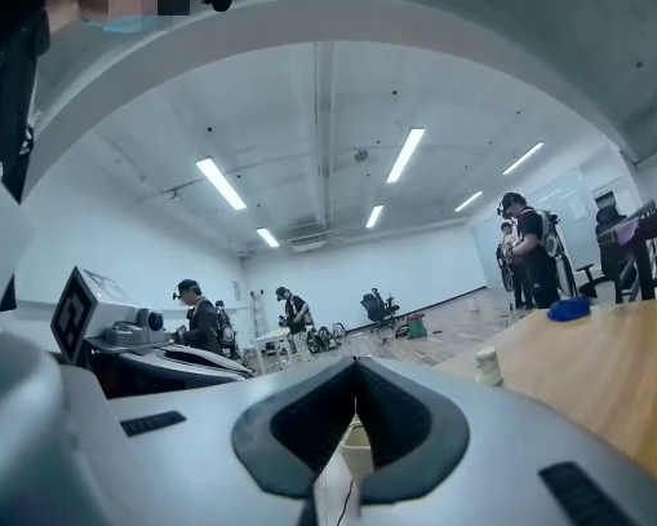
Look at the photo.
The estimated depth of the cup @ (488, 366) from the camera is 0.4 metres.
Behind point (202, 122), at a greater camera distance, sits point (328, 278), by 4.0 metres.
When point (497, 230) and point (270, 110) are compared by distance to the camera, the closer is point (270, 110).
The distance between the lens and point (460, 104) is 2.3 metres.
